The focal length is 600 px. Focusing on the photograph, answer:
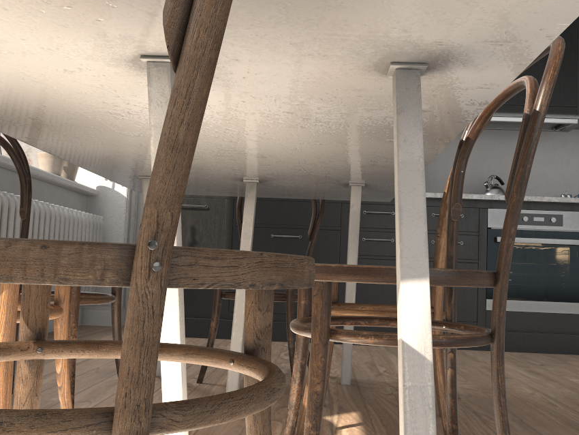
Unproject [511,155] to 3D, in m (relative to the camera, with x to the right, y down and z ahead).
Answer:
(1.60, -0.45, 4.34)

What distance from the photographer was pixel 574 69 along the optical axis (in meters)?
3.96

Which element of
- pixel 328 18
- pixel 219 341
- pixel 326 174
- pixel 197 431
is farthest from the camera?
pixel 219 341

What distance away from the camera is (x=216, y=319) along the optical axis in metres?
2.30

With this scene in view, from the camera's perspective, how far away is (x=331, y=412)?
187 cm

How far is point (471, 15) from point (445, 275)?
0.42 m

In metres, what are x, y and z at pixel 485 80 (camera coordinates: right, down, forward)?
(0.31, -0.22, 0.96)

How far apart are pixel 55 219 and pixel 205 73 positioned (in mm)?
3280

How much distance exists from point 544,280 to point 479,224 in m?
0.51

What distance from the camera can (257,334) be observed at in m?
0.69

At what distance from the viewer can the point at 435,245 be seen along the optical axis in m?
1.89

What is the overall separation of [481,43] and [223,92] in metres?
0.47

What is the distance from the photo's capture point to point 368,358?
3.11m

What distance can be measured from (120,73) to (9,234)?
2190mm

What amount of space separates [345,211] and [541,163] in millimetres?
1606

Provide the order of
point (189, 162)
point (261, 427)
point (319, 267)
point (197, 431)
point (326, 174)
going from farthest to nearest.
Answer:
point (326, 174)
point (197, 431)
point (319, 267)
point (261, 427)
point (189, 162)

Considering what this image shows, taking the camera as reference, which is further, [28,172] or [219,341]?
[219,341]

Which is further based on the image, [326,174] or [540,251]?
[540,251]

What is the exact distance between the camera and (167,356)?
2.43ft

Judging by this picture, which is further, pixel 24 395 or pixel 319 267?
pixel 319 267

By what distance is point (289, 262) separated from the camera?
1.65 feet

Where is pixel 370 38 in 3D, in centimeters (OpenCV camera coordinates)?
(11, -24, 81)

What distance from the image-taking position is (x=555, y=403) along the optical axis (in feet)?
7.03
